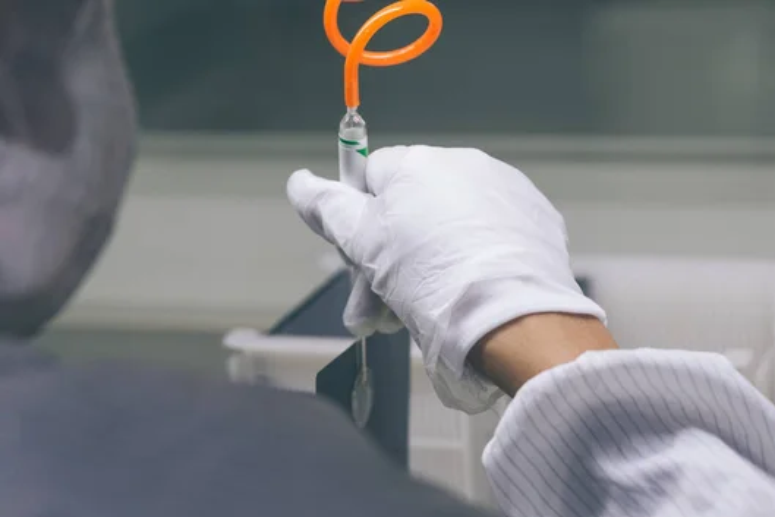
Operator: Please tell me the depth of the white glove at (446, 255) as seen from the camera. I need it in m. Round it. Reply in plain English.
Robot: The white glove at (446, 255) sits 0.73m from the camera.
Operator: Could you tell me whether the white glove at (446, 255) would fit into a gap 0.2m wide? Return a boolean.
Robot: True
